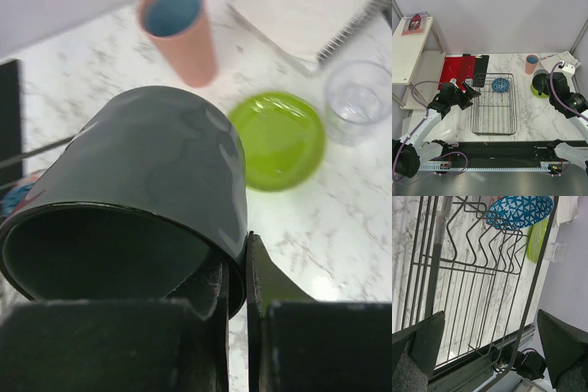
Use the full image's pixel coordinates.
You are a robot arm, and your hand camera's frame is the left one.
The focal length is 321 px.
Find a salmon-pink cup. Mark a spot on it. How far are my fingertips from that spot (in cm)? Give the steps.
Where the fingertips would meet: pixel (239, 241), depth ~ 14.9 cm
Salmon-pink cup: pixel (179, 36), depth ~ 38.0 cm
Forward = object depth - fingertip depth = 38.0 - 14.9 = 23.1 cm
Right of the fingertips ~ -7.4 cm
Down from the fingertips ~ -21.3 cm
Straight-line distance = sqrt(forward**2 + right**2 + down**2) = sqrt(23.1**2 + (-7.4)**2 + (-21.3)**2) = 32.3 cm
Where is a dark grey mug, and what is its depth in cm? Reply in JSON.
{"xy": [163, 188], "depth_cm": 10.2}
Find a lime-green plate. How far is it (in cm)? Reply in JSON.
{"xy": [282, 139], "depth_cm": 45.4}
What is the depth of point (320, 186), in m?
0.441
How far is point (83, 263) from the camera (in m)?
0.146
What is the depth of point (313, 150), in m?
0.439
